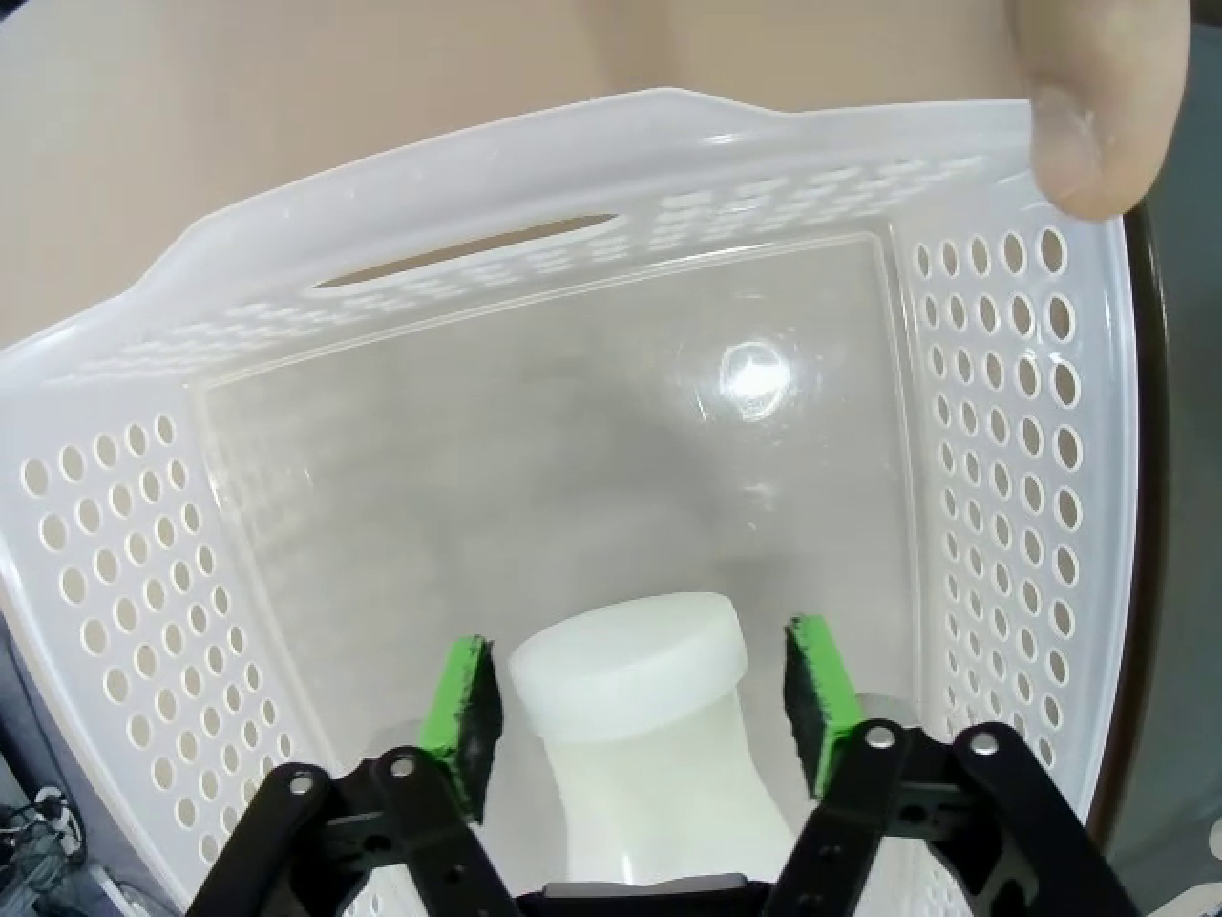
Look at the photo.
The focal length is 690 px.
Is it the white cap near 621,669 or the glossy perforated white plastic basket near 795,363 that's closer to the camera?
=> The white cap.
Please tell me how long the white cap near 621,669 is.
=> Around 4.9cm.
